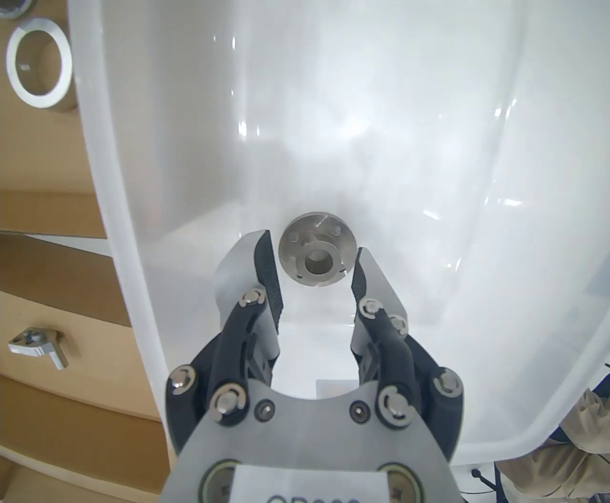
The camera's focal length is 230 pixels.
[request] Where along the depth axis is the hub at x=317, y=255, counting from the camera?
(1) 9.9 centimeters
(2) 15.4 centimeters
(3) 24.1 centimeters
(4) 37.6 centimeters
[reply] 2
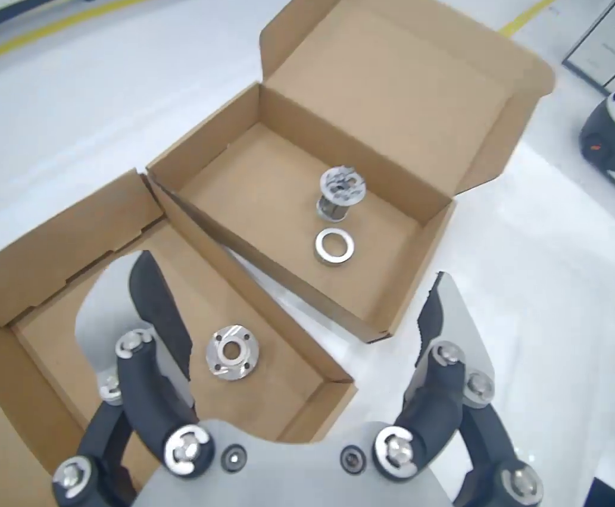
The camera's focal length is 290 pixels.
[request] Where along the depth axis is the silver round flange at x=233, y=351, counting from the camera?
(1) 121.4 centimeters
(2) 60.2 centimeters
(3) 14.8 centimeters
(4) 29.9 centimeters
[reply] 4
